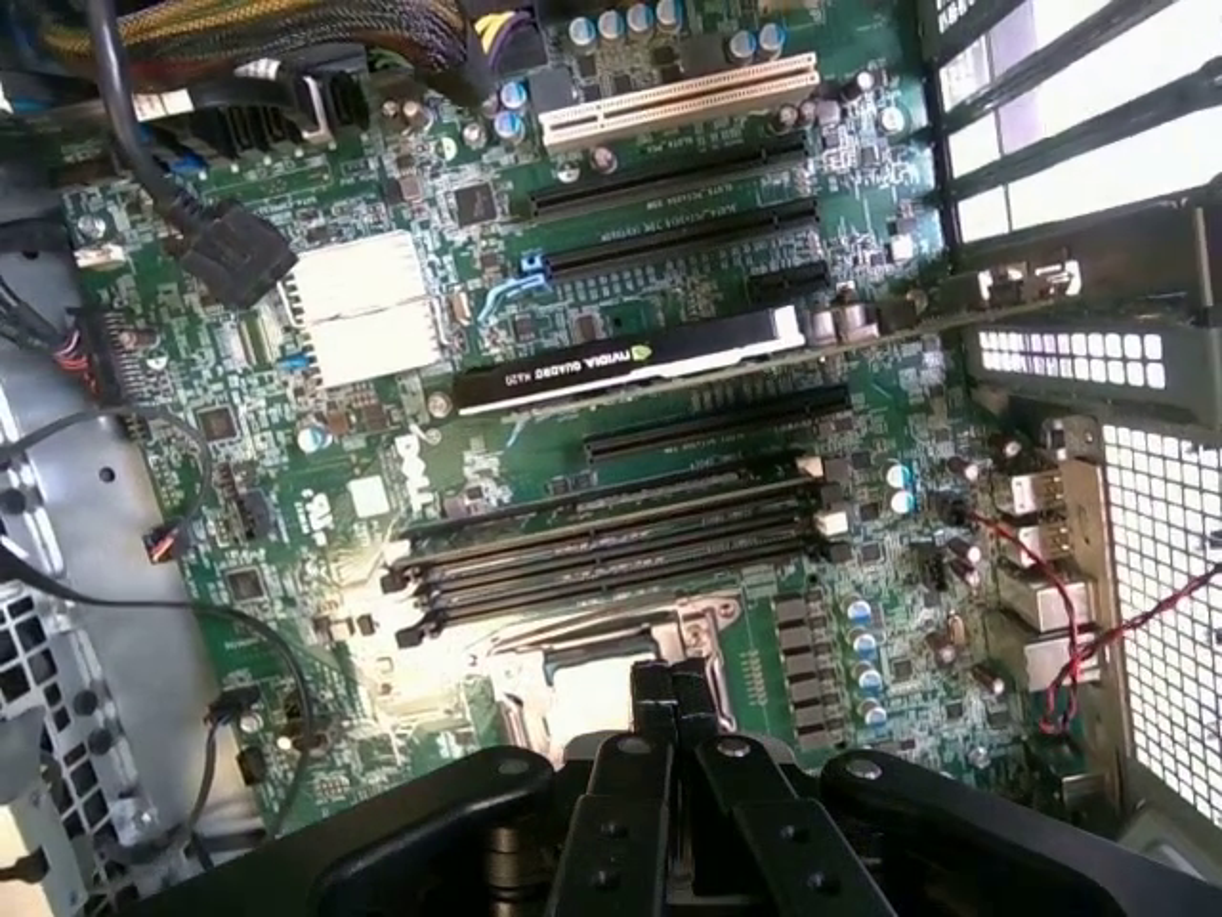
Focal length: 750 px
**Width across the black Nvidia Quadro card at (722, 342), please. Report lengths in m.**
0.01 m.

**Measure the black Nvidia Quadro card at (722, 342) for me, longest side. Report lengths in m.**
0.09 m.

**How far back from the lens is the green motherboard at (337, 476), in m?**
0.26 m.

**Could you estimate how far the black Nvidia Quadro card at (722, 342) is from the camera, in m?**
0.19 m.

